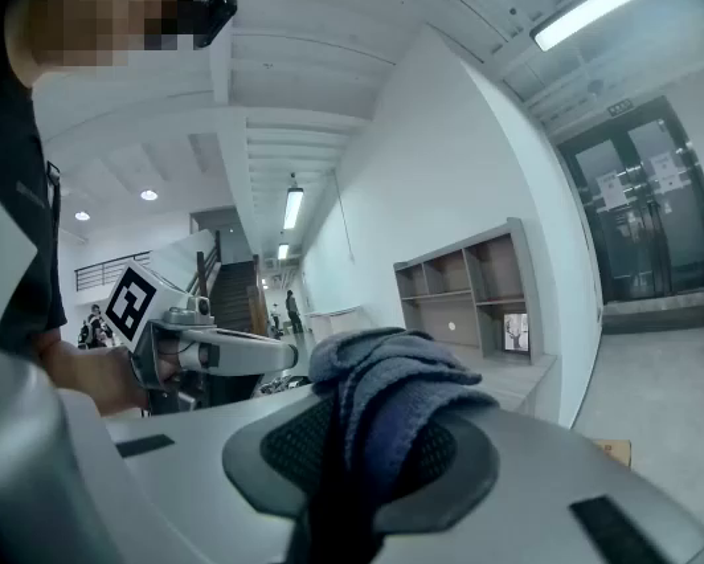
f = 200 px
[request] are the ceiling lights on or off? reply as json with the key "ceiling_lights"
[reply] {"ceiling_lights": "on"}
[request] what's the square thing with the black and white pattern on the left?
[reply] it's a fiducial marker, the kind used for visual tracking.
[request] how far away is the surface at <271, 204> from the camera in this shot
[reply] 3.1 m.
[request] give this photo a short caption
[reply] blue-grey cloth at a gripper in a white hall
